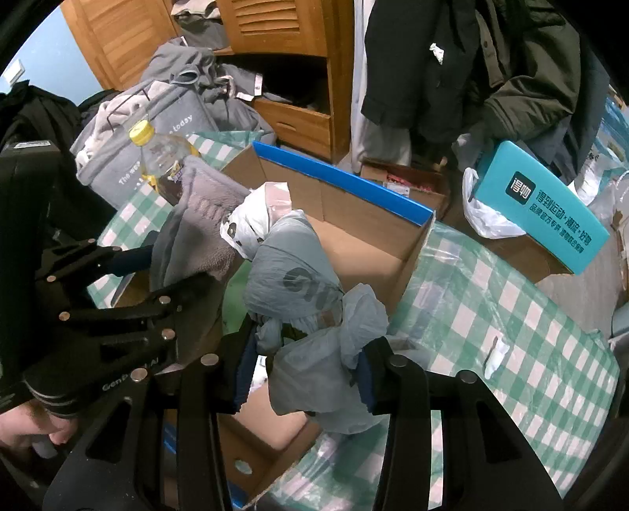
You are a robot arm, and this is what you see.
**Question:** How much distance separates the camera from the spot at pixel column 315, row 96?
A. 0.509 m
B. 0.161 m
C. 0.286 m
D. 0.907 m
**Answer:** D. 0.907 m

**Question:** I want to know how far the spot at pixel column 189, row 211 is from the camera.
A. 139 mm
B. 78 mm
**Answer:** A. 139 mm

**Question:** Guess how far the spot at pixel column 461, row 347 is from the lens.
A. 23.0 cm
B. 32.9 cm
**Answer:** A. 23.0 cm

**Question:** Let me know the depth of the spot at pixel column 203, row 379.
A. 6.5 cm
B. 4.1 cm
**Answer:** A. 6.5 cm

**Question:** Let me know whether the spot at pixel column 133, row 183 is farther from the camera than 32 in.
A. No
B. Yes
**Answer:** A. No

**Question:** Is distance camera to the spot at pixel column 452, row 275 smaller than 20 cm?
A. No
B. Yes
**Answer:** A. No

